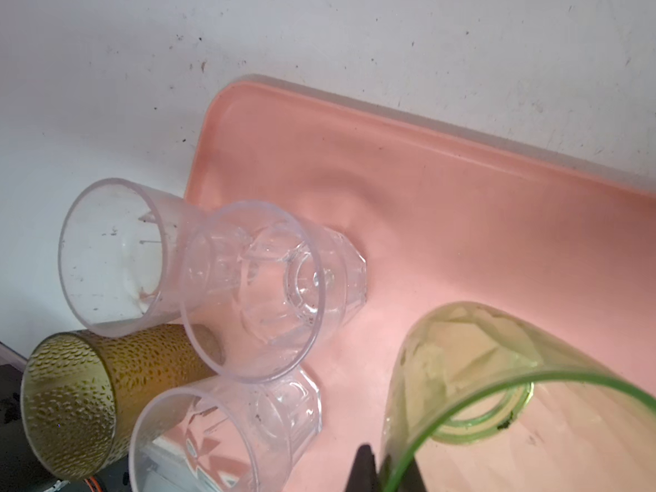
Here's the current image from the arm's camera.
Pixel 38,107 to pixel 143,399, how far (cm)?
32.8 centimeters.

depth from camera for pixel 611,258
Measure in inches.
7.6 inches.

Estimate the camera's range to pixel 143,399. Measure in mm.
228 millimeters.

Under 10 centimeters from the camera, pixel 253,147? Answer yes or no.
No.

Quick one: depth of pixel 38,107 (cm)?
41.0 centimeters.

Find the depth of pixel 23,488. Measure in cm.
33.3 centimeters.

